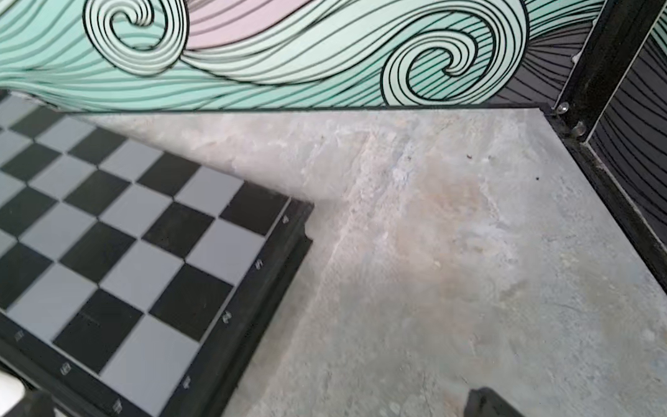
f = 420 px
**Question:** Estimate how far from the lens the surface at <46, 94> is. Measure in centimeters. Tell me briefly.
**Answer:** The surface at <46, 94> is at a depth of 44.0cm.

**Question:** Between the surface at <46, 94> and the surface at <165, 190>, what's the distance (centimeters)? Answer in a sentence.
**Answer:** The Euclidean distance from the surface at <46, 94> to the surface at <165, 190> measures 28.0cm.

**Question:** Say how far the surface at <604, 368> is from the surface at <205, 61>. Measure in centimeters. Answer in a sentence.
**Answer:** The actual distance between the surface at <604, 368> and the surface at <205, 61> is close to 41.4cm.

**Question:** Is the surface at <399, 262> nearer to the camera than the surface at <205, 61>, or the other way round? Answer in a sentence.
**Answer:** For the surface at <205, 61> versus the surface at <399, 262>, closer to the camera is the surface at <399, 262>.

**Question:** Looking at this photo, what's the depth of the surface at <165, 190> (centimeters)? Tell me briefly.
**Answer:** The surface at <165, 190> appears at a camera distance of 30.3cm.

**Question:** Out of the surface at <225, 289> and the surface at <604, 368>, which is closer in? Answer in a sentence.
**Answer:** Between the surface at <225, 289> and the surface at <604, 368>, the one closer to the camera is the surface at <225, 289>.

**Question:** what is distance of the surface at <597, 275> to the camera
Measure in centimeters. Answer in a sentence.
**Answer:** Relative to the camera, the surface at <597, 275> sits at a depth of 35.2cm.

